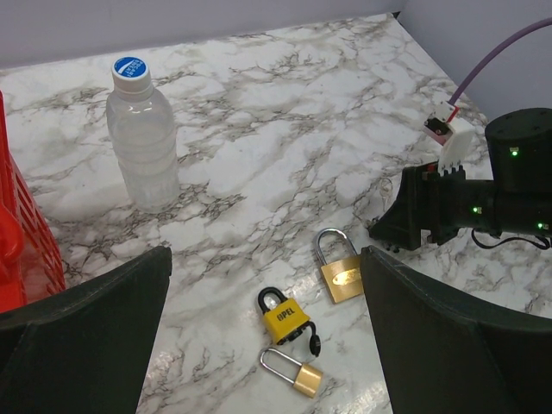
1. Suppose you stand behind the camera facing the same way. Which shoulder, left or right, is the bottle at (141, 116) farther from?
right
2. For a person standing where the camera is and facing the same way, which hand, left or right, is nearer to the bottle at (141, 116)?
left
